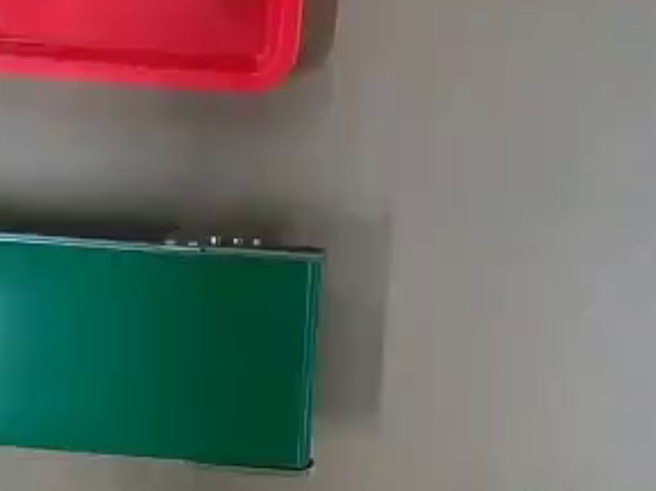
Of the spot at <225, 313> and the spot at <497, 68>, the spot at <497, 68> is lower.
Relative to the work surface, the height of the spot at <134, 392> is 7.2 cm.
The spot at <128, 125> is 0.0 cm above the work surface.
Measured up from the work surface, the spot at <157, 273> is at 7.0 cm.
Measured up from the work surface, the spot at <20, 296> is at 7.1 cm.
